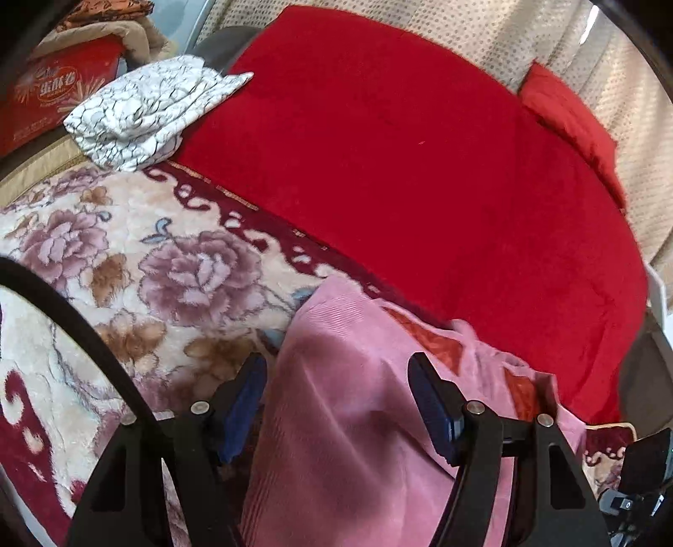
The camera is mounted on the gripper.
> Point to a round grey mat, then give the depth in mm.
Not visible.
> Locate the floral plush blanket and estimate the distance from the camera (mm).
(139, 269), 195 millimetres
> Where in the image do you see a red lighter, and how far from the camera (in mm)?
Not in frame.
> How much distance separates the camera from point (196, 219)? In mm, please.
Approximately 286 millimetres.
